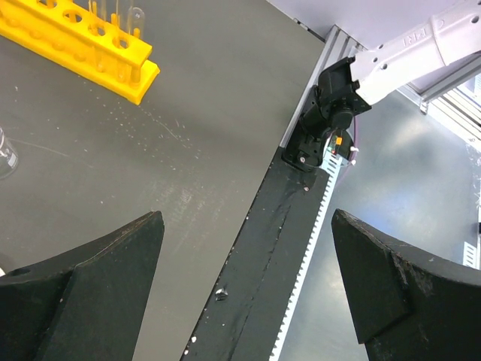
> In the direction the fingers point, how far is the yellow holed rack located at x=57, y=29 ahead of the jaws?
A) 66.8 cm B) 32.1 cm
B
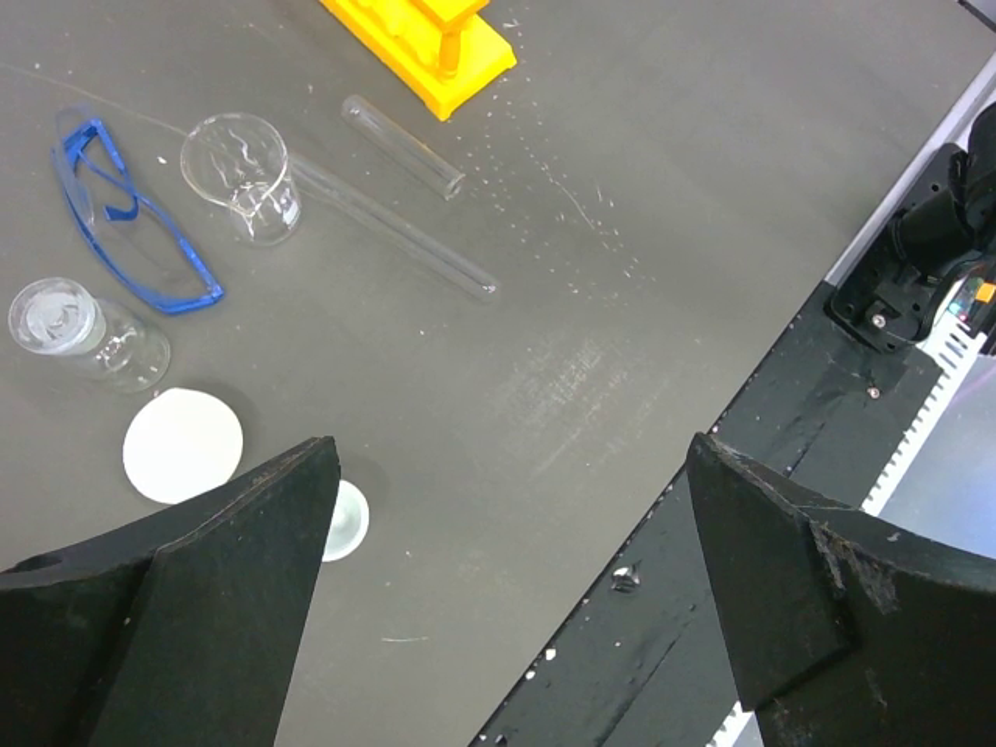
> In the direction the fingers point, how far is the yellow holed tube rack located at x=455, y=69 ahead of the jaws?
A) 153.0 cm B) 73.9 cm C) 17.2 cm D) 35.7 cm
D
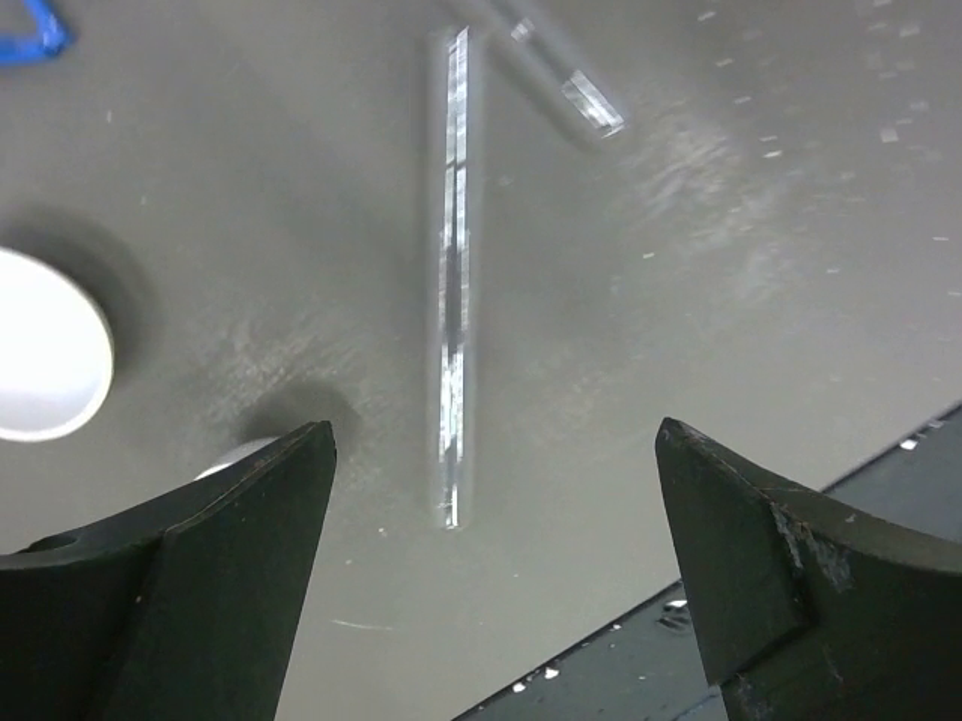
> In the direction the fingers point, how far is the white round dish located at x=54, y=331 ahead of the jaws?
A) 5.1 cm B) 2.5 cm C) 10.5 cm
A
